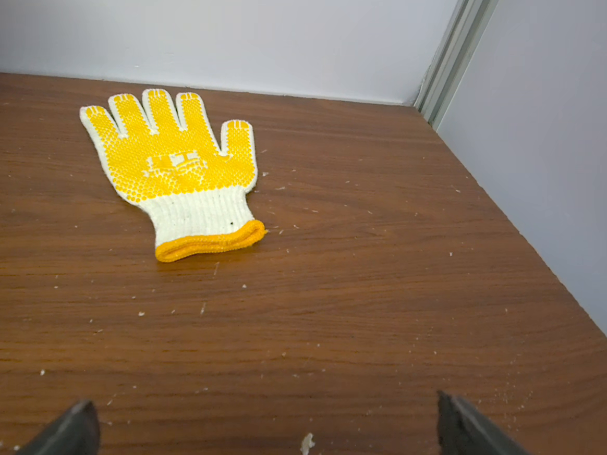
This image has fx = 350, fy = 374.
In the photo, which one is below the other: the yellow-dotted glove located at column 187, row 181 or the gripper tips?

the gripper tips

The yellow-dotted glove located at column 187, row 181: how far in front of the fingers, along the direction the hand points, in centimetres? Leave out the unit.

20.1

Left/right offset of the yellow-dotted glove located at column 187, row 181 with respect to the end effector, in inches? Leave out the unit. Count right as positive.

-2.2

